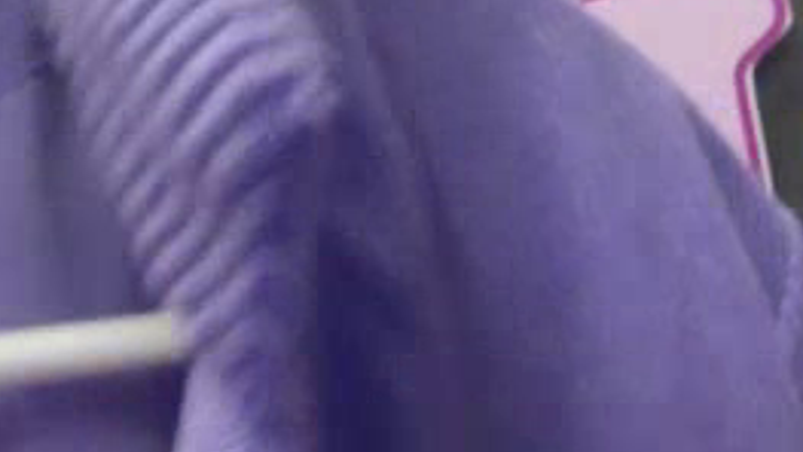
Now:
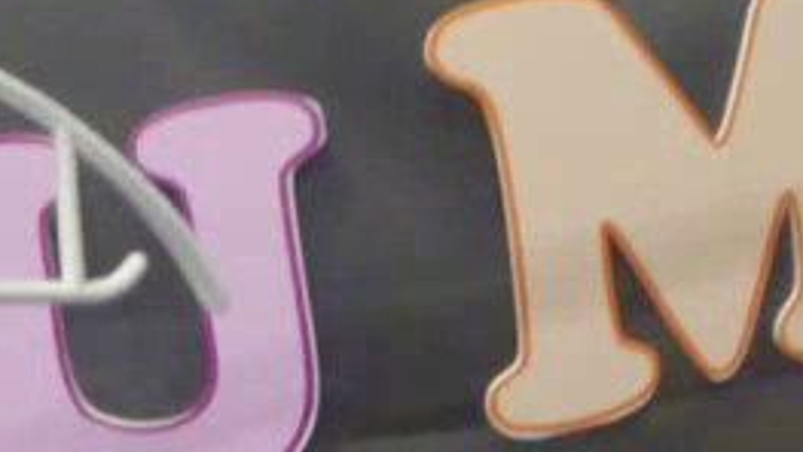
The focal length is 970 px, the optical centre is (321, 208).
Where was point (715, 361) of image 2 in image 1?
out of view
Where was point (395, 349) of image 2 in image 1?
out of view
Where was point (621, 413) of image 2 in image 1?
out of view
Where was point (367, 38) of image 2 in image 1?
out of view
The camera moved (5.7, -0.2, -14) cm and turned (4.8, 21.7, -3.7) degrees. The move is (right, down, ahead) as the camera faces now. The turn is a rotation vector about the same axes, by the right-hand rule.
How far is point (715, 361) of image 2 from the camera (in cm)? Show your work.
Match in image 1: out of view, so can't triangulate
Estimated depth ≈ 57.1 cm
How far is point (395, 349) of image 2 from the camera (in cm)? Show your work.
Match in image 1: out of view, so can't triangulate
Estimated depth ≈ 57.8 cm
